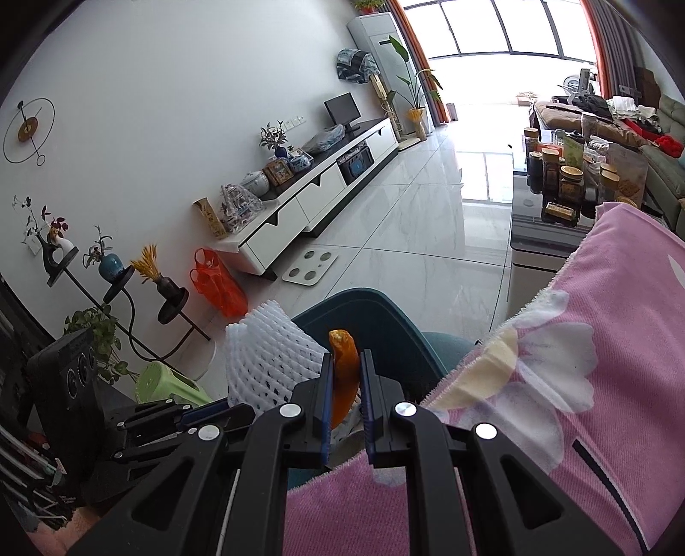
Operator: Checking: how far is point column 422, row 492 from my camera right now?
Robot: 0.05 meters
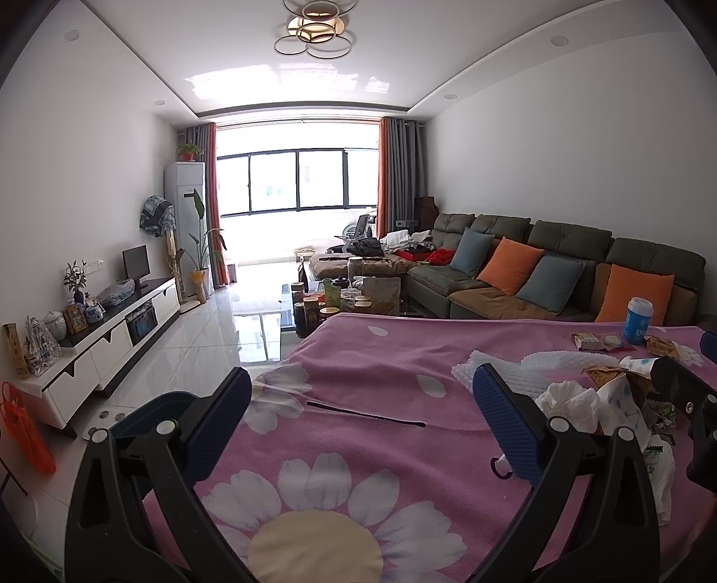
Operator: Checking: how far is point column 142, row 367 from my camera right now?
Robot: 1.42 meters
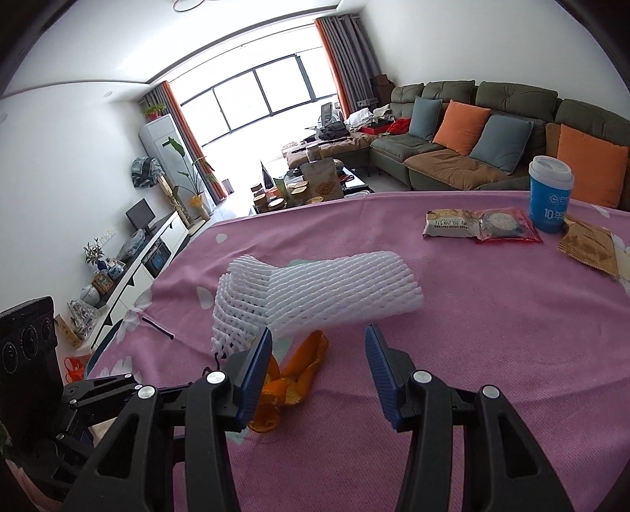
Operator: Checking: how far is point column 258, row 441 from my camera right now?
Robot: 0.13 meters
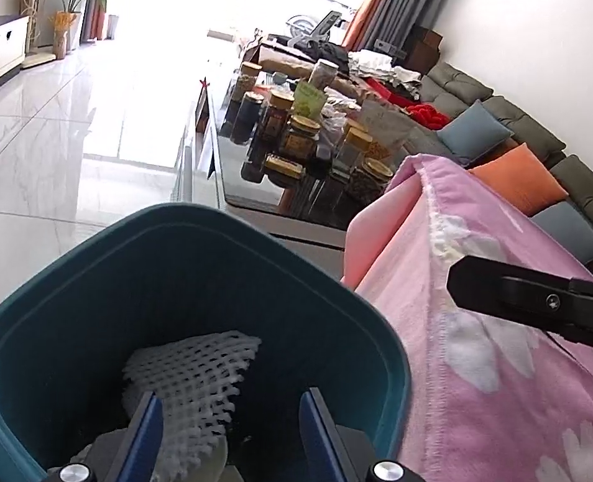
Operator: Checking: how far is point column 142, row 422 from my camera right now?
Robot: 0.08 meters
